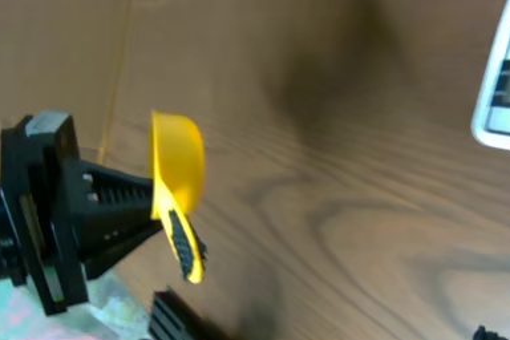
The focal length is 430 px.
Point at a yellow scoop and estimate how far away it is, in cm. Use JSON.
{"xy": [175, 133], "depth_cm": 24.5}
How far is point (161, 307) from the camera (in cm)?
55.9
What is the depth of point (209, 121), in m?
0.517
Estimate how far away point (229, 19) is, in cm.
49.1
